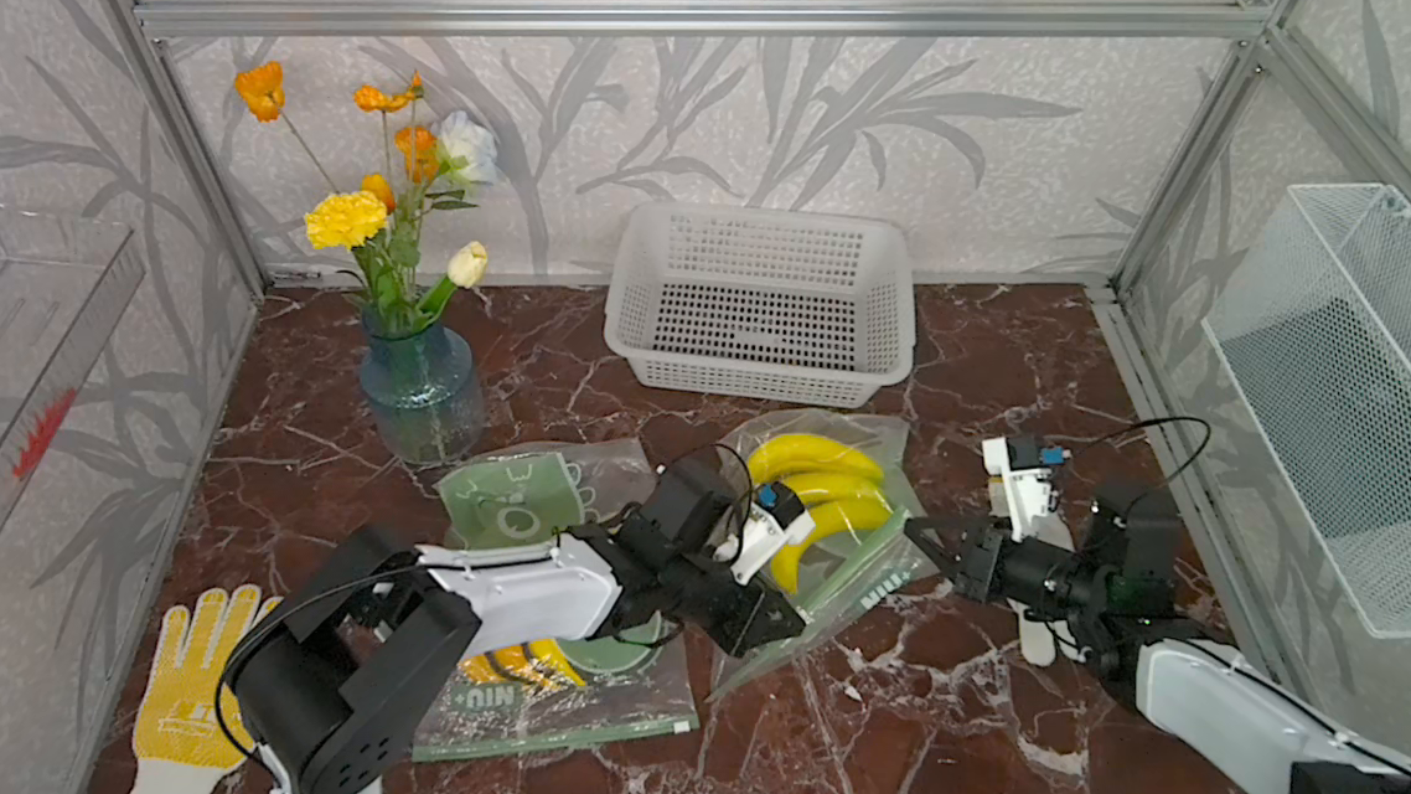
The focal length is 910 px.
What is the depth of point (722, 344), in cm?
115.9
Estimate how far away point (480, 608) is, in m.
0.523
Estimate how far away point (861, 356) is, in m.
1.144
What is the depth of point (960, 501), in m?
1.022
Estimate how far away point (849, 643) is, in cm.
91.5
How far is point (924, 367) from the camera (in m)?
1.156
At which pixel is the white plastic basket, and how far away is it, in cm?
(766, 314), 119.2 cm
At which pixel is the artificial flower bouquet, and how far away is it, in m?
(393, 298), 0.948 m
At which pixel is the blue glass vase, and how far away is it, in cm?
(420, 388), 96.6 cm
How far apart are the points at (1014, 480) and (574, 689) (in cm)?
44.9
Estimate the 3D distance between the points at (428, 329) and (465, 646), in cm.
48.7
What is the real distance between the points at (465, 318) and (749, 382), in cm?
39.5
